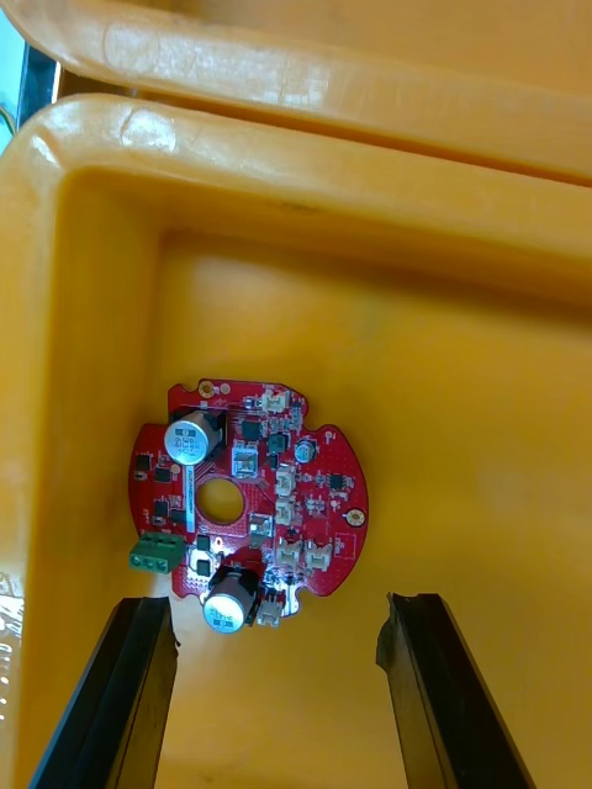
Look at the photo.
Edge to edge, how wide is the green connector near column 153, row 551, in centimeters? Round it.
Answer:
2
